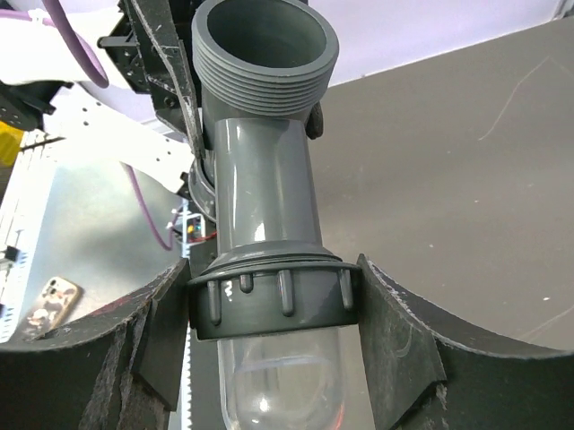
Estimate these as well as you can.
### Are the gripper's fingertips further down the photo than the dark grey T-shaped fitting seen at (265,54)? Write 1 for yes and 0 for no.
1

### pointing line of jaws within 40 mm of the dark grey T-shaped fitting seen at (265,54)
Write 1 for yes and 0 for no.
0

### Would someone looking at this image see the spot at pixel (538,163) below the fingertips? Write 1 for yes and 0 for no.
0

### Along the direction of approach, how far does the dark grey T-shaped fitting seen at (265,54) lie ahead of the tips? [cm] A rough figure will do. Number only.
7

